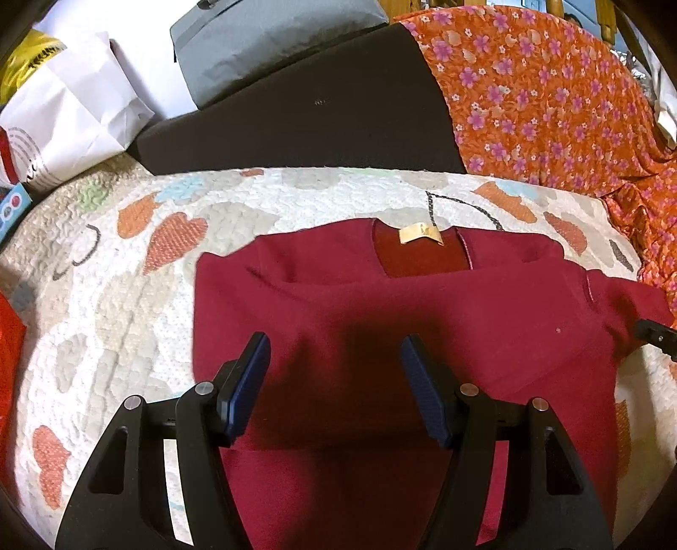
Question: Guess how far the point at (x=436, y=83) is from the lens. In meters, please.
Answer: 0.289 meters

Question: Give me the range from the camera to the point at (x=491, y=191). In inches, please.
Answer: 13.6 inches

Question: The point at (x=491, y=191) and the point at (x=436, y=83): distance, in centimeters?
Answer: 19.1 centimeters

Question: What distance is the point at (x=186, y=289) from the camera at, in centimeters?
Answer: 22.6 centimeters

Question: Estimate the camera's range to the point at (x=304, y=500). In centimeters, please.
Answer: 10.9 centimeters

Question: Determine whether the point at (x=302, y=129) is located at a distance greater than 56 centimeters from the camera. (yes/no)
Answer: No

